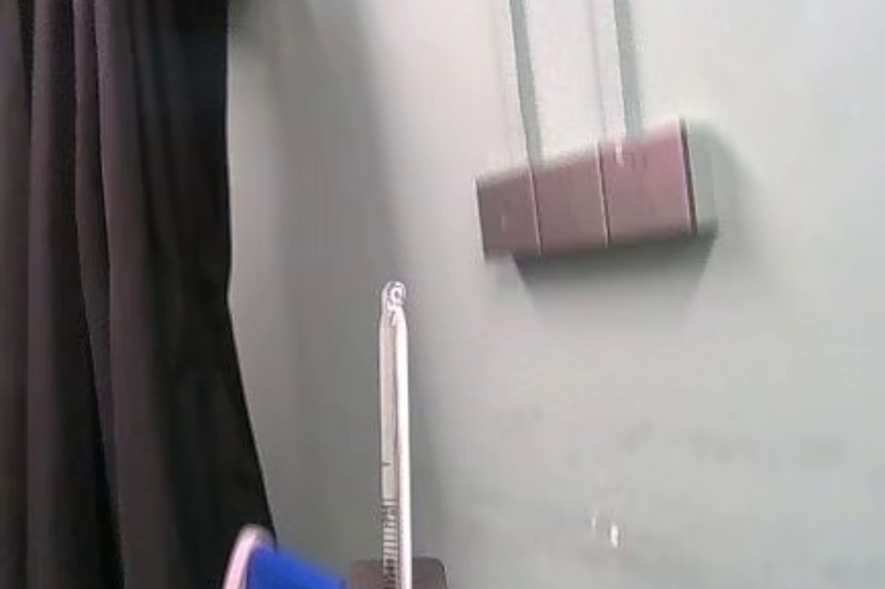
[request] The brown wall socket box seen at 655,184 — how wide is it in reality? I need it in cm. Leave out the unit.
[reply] 8.9
